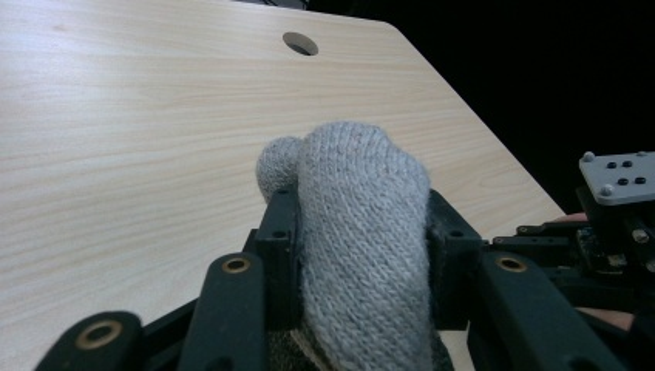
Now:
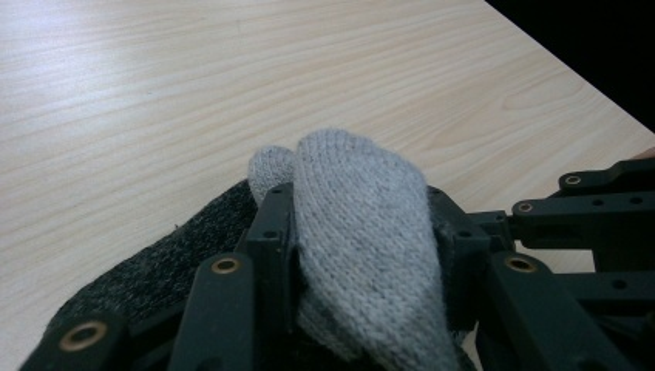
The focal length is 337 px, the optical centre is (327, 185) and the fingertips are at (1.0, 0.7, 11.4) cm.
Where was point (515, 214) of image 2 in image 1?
[493, 243]
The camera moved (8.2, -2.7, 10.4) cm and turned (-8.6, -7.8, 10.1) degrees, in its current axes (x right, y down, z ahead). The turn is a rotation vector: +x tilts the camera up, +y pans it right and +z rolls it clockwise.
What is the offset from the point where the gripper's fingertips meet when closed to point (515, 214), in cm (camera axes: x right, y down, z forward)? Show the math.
Same point in image 1: (493, 243)
Lens distortion: small
Without the rotation = (493, 243) rotated by (8.6, 7.8, -10.1) degrees = (556, 158)
Parallax in y = 158 - 214 = -56 px
Pixels from centre = 158 - 185 = -27 px
Depth = (focal length * move down - pixels from centre * move ahead) / parallax = (337 * (-2.7) - (-27) * 10.4) / (-56) = (-909.9 - (-280.8)) / (-56) = -629.1 / (-56) = 11.2 cm
Right of the camera = (x - centre x) * depth / focal length = (515 - 327) * 11.2 / 337 = 6.2 cm
Down from the camera = (y - centre y) * depth / focal length = (214 - 185) * 11.2 / 337 = 1.0 cm
From the fingertips = (right, down, depth) - fingertips = (6.2, 1.0, 11.2) - (1.0, 0.7, 11.4) = (5.2, 0.3, -0.2) cm
Between the fingers? no
